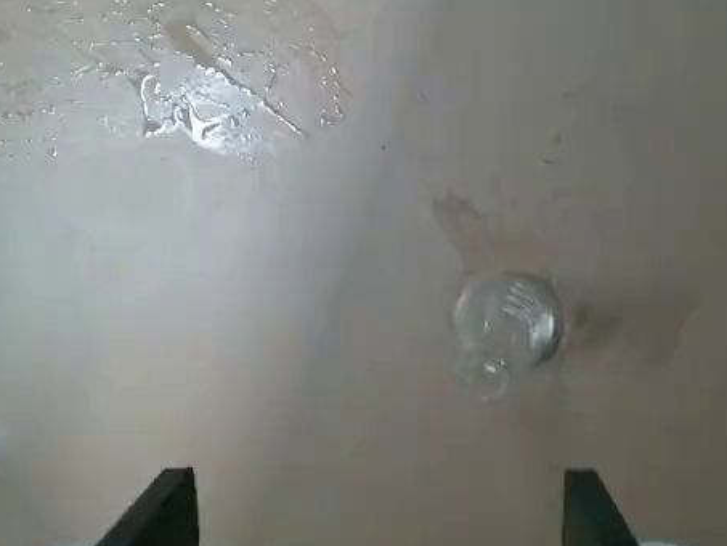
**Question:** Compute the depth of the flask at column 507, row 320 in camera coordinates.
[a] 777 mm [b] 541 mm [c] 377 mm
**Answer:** [b]

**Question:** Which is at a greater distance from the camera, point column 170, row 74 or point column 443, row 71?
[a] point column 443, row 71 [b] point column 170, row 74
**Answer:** [b]

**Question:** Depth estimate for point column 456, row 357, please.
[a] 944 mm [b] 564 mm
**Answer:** [b]

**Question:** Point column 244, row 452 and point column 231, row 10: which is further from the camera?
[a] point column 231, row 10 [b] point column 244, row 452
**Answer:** [b]

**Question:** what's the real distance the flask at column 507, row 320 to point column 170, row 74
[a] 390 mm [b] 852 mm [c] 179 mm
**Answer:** [a]

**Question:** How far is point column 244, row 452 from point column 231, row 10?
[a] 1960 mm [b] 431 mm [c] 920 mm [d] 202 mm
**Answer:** [b]

